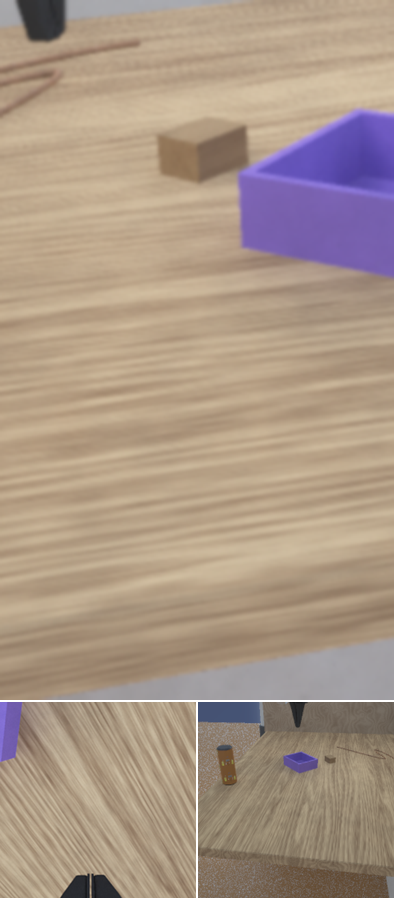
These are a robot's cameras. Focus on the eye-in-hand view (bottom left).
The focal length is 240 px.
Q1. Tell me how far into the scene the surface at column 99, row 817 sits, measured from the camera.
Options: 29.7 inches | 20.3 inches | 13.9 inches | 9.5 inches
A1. 9.5 inches

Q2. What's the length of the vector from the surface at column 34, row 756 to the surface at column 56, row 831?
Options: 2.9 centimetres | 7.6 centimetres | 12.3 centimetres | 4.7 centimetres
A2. 7.6 centimetres

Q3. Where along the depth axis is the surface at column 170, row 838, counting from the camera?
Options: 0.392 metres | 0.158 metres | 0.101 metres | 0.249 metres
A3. 0.249 metres

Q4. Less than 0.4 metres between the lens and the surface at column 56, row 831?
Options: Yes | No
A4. Yes

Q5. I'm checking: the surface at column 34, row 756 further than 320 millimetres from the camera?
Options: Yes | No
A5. No

